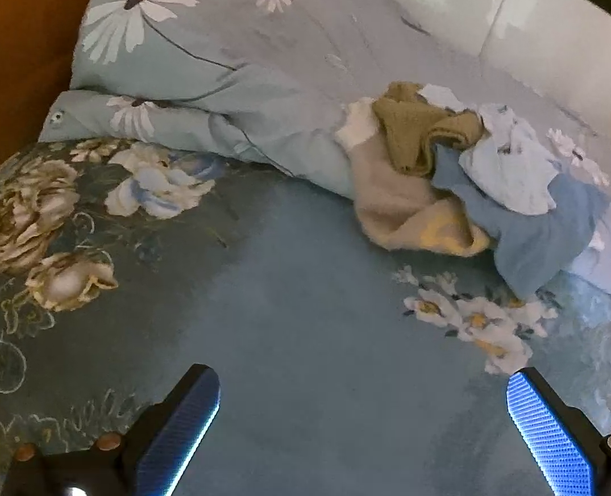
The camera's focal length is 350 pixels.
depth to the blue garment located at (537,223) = 17 inches
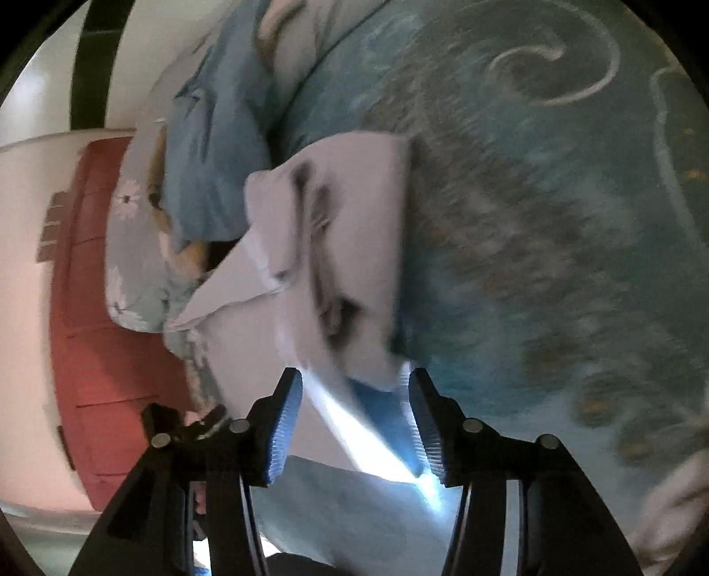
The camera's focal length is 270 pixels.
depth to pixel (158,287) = 20 inches
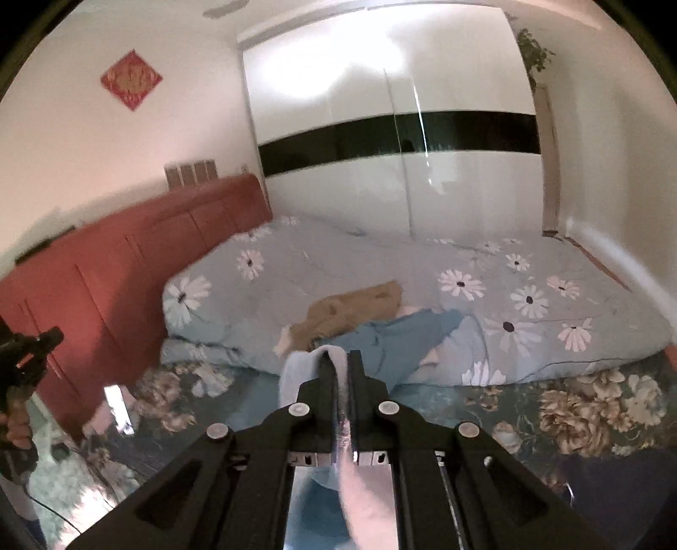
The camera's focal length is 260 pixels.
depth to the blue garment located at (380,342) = 27 inches
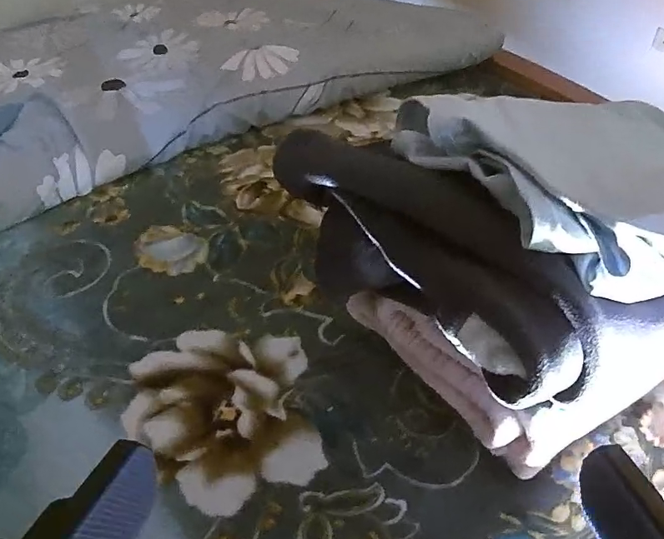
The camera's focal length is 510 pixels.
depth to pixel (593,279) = 9 inches
